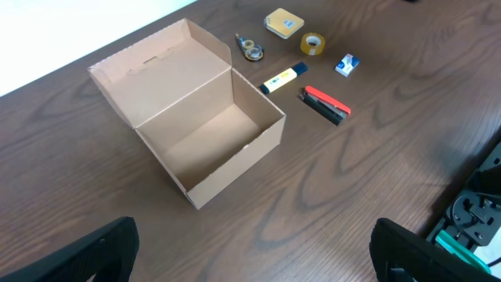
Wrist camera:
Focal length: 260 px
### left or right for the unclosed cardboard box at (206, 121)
left

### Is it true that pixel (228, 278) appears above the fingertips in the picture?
no

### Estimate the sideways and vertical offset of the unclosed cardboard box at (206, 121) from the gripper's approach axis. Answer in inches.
3.6 left, then 4.5 down

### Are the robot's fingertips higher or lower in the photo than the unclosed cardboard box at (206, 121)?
lower

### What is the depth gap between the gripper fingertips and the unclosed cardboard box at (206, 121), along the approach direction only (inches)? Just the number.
15.7

